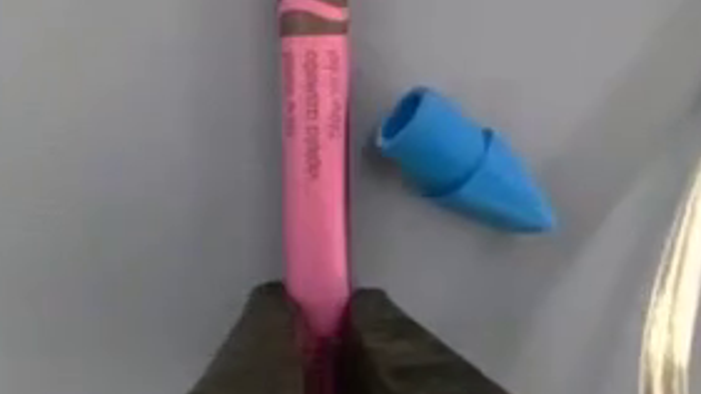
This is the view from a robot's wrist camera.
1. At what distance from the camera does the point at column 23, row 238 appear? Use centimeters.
9.5 cm
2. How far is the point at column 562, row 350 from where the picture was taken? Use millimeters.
110 mm
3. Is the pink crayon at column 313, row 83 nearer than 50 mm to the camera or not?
no
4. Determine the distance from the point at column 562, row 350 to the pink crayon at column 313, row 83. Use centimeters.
4.9 cm
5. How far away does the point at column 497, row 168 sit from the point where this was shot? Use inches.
3.9 in
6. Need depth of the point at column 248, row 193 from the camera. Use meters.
0.100 m
